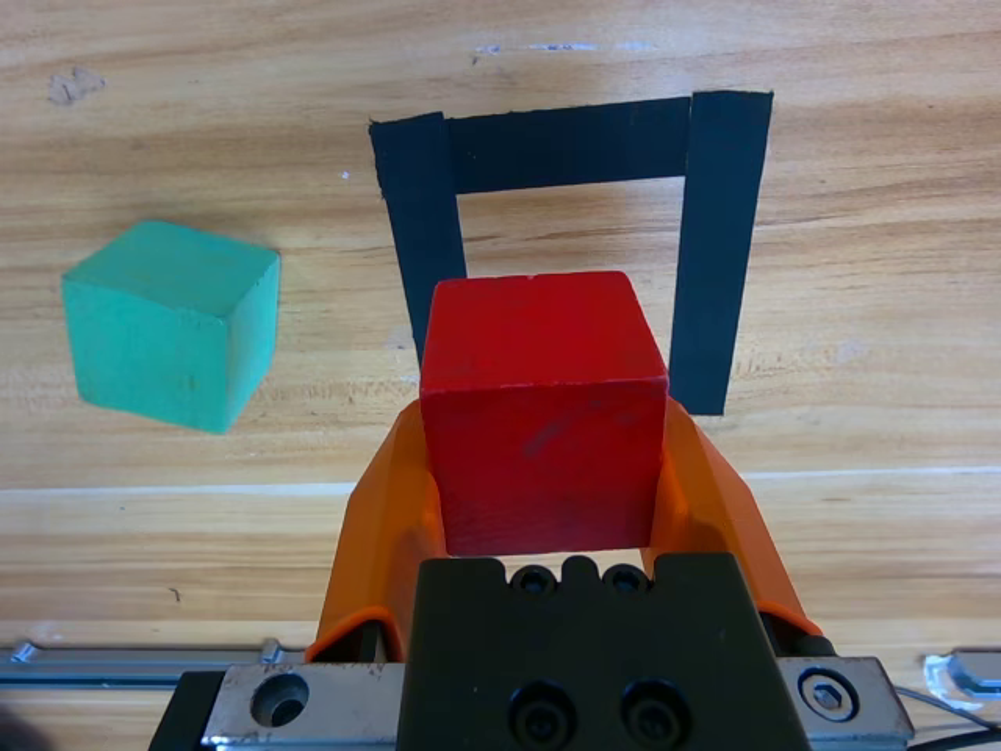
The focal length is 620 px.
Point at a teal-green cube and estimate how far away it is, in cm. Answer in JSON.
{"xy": [172, 309], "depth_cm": 15.0}
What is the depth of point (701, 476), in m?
0.105
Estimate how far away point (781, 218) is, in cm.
16.9
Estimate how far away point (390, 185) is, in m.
0.170
